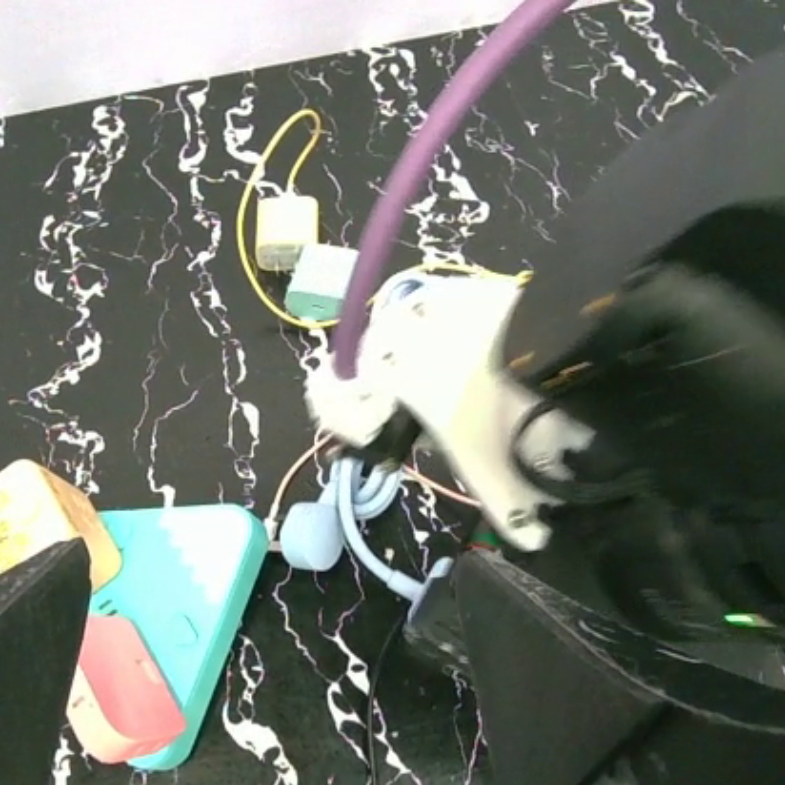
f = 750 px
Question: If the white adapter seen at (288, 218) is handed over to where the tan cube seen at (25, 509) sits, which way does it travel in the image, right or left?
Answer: Left.

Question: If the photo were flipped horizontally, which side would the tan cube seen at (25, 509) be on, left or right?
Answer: Right.

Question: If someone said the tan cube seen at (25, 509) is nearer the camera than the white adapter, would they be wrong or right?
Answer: Right.

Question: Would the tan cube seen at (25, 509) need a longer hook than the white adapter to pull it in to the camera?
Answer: No.

